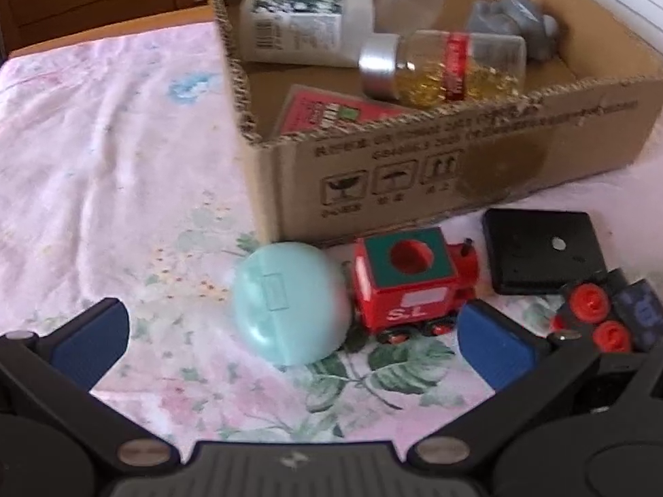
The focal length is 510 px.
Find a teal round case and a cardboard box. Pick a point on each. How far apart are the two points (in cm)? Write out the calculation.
Teal round case: at (286, 305), depth ≈ 20.6 cm
Cardboard box: at (475, 162), depth ≈ 23.1 cm
Gap in the image plane ≈ 10.8 cm
Depth gap = 23.1 - 20.6 = 2.5 cm
Distance = √(gap in the image plane² + depth gap²) = √(10.8² + 2.5²) = 11.1 cm
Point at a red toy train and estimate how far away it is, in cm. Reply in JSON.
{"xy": [411, 283], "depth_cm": 18.3}
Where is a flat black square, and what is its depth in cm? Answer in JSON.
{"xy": [544, 258], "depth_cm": 23.3}
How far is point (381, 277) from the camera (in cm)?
18.5
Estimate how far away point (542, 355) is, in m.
0.09
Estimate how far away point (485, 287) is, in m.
0.23
